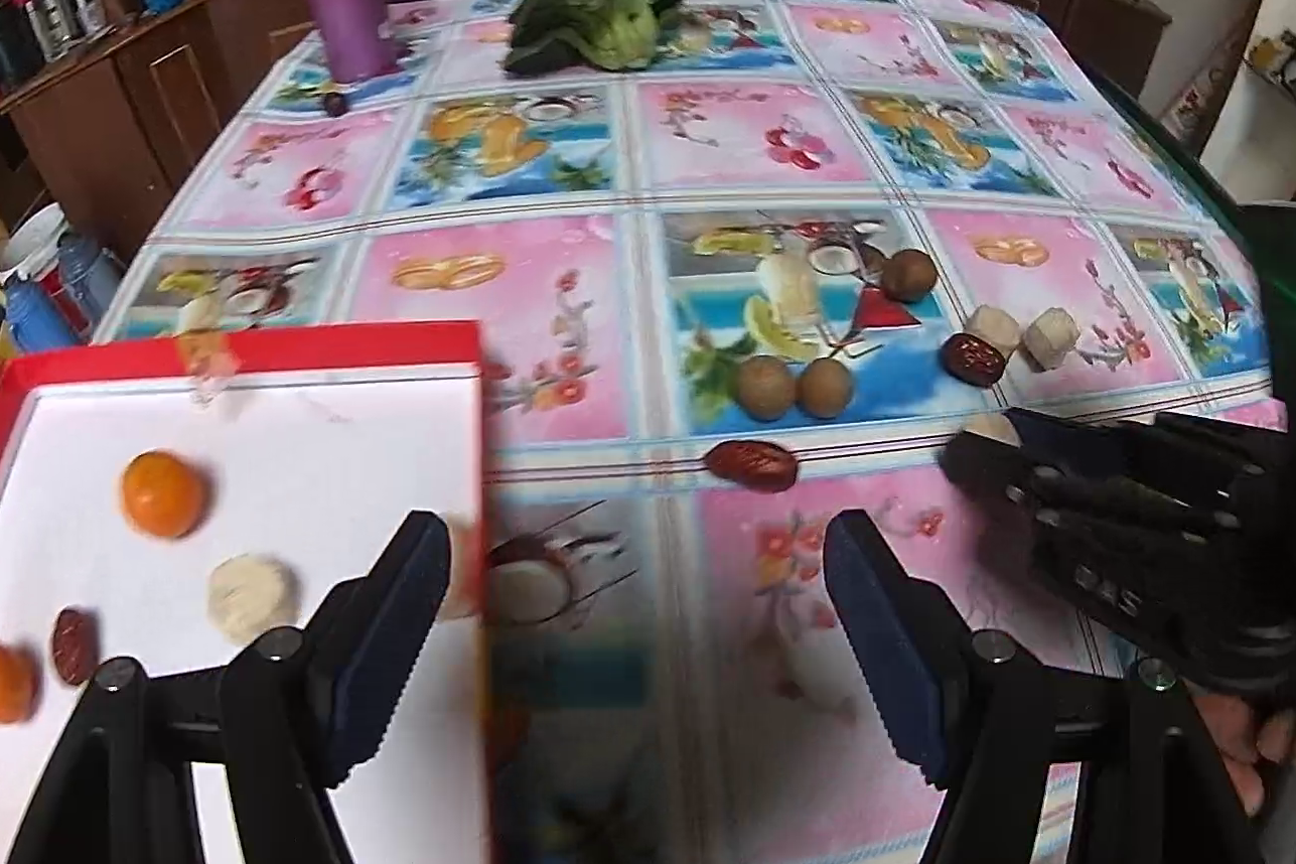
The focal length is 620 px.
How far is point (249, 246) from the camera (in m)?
0.30
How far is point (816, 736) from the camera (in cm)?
15.2
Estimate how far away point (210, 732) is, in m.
0.06
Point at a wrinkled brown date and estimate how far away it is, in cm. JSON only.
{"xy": [754, 463], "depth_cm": 19.9}
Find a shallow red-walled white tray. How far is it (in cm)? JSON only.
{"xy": [335, 431], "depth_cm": 21.5}
